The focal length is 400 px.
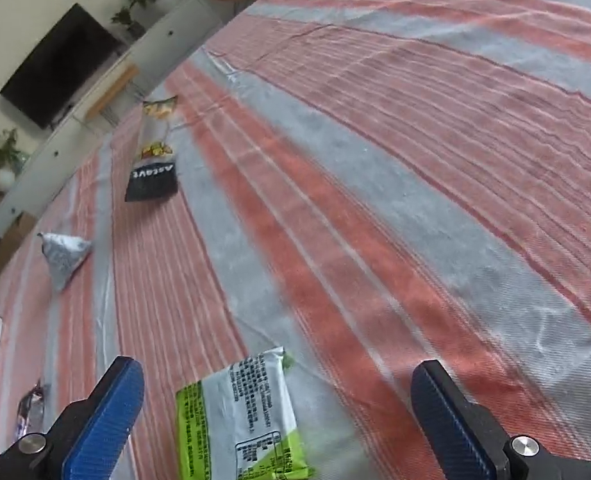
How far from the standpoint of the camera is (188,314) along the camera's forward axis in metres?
0.207

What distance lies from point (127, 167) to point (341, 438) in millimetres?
387

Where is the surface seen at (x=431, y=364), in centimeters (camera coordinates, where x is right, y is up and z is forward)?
(4.0, -3.6, 10.7)

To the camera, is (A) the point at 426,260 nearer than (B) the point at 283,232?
Yes

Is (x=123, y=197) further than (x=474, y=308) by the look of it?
Yes

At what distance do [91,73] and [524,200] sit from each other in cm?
303.7

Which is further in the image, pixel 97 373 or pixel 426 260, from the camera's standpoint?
pixel 97 373

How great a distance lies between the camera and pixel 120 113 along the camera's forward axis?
252.5cm

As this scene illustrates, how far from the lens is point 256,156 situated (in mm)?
259

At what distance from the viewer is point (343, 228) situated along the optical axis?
180 mm

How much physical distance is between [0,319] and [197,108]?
0.394 meters

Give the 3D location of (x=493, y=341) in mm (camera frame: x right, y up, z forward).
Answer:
(64, -32, 113)

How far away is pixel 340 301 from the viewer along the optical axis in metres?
0.157

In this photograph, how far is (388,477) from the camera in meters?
0.107

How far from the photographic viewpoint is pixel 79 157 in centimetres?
256.3

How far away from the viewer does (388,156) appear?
0.188 m

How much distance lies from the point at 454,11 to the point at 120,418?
29.9 cm

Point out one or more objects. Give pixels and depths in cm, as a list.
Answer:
- green-and-white packet (243, 432): 13.4 cm
